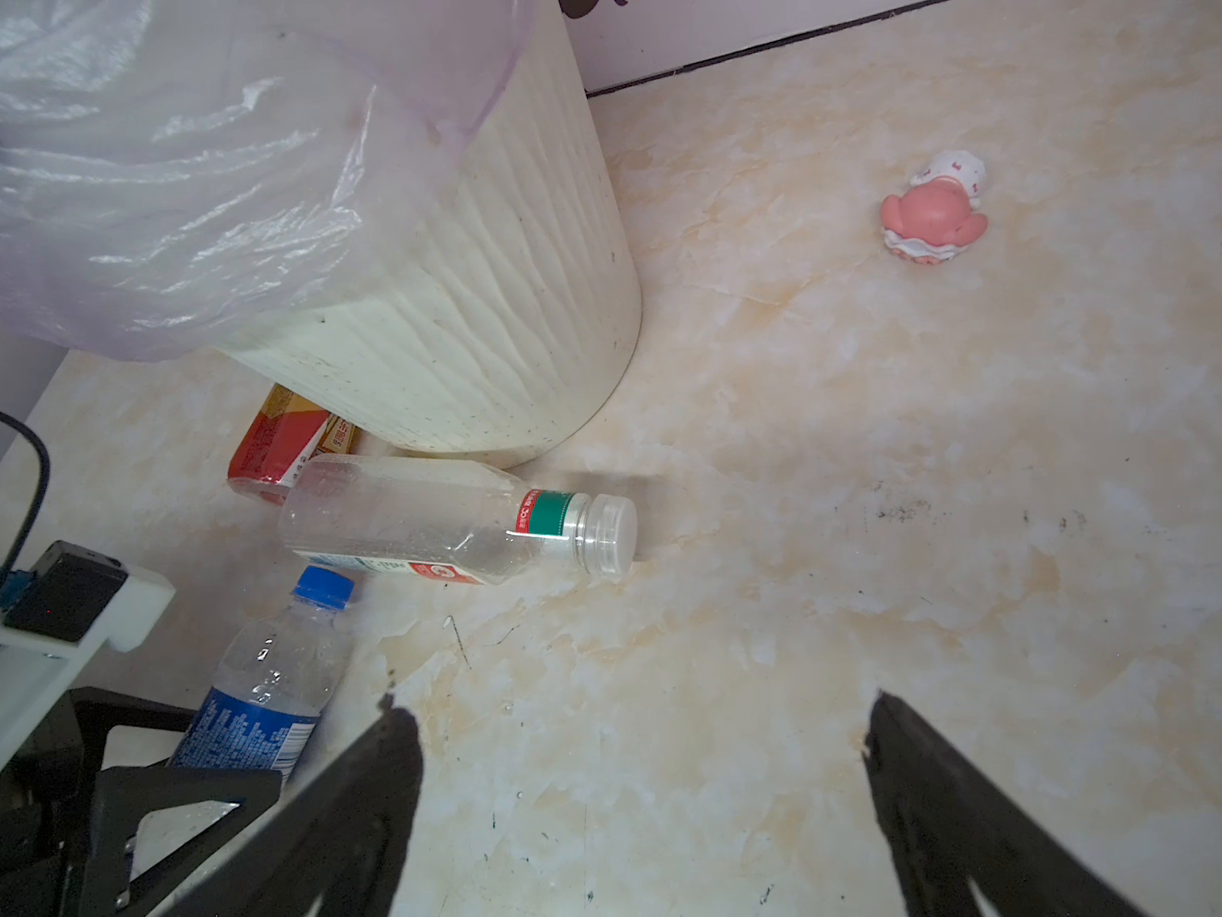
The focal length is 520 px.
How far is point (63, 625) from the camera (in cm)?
21.9
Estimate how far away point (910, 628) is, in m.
0.25
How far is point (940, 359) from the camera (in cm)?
30.7
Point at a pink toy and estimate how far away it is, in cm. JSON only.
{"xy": [931, 220], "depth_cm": 31.5}
